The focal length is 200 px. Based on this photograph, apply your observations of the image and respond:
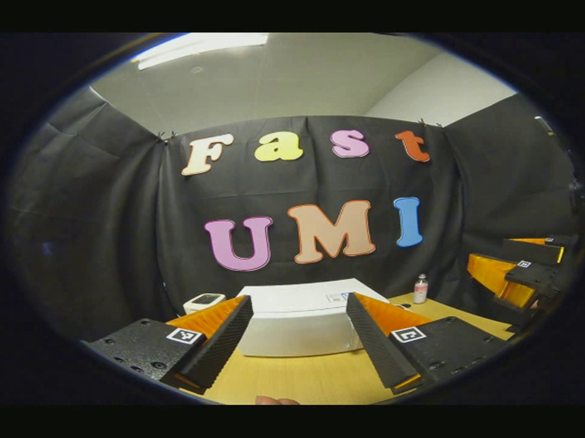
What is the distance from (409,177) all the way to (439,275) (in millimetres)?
508

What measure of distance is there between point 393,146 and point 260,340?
3.059 ft

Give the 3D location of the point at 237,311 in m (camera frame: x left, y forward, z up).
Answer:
(0.034, 0.105, -0.065)

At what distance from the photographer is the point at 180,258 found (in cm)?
71.7

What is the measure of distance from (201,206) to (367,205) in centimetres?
65.6

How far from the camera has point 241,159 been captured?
2.411ft

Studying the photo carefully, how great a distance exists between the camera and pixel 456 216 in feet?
2.12

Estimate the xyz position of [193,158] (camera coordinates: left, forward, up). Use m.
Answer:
(0.437, 0.743, 0.306)

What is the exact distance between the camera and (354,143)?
2.395ft

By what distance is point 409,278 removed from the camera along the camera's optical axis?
67.3 cm

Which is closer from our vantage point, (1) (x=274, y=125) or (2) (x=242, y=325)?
(2) (x=242, y=325)

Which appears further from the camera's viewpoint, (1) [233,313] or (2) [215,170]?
(2) [215,170]

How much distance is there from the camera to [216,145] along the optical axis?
2.448 ft

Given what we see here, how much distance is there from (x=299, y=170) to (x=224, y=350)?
719mm

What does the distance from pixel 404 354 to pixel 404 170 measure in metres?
0.86

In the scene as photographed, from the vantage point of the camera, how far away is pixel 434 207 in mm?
693

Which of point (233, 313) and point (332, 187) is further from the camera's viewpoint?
point (332, 187)

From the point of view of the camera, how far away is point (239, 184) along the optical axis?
0.73m

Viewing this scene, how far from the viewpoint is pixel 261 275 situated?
707mm

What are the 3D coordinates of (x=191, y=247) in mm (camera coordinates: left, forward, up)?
(417, 719, -133)

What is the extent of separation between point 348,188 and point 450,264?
0.61 meters
